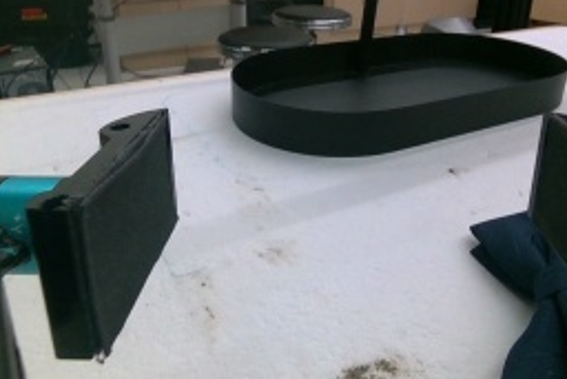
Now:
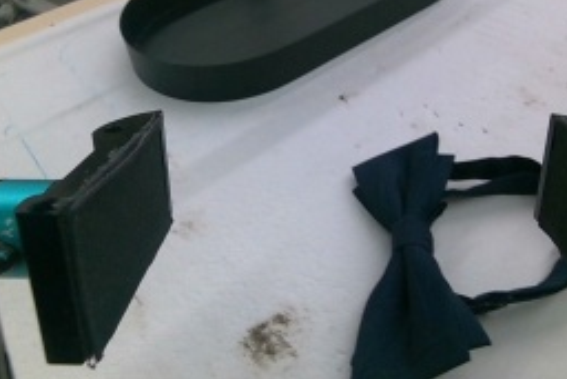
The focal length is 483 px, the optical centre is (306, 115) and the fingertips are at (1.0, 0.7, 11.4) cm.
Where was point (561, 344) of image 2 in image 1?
out of view
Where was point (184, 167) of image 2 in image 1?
[276, 201]
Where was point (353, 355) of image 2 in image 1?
out of view
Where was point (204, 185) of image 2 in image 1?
[297, 219]
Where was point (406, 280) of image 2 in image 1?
[564, 330]
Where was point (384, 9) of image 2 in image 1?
[491, 106]
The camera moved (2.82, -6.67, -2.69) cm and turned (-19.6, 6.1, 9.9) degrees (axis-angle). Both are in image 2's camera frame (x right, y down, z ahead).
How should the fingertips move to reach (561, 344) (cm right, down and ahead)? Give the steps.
Match in image 1: out of view, so can't triangulate
Depth ≈ 19.0 cm
Right of the camera ≈ 10.2 cm
Down from the camera ≈ 9.1 cm
Offset = (right, down, depth) − fingertips = (10.2, 9.1, 19.0) − (1.0, 0.7, 11.4) = (9.2, 8.4, 7.6) cm
Between the fingers? no
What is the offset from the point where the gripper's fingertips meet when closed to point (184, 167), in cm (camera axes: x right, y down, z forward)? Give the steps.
Match in image 1: (276, 201)
Lens distortion: small
With the camera's turn undone = (276, 201) rotated by (19.6, -6.1, -9.9) degrees = (225, 43)
Disparity in y = 43 − 167 = -124 px
Pixels from centre = 43 − 115 = -72 px
Depth = (focal length × move down − pixels from centre × move ahead) / disparity = (483 × (-6.67) − (-72) × (-2.69)) / (-124) = (-3221.61 − 193.68) / (-124) = -3415.29 / (-124) = 27.5 cm
Right of the camera = (x − centre x) × depth / focal length = (184 − 306) × 27.5 / 483 = -6.9 cm
Down from the camera = (y − centre y) × depth / focal length = (167 − 115) × 27.5 / 483 = 3.0 cm
Offset = (right, down, depth) − fingertips = (-6.9, 3.0, 27.5) − (1.0, 0.7, 11.4) = (-7.9, 2.3, 16.1) cm
Between the fingers? no
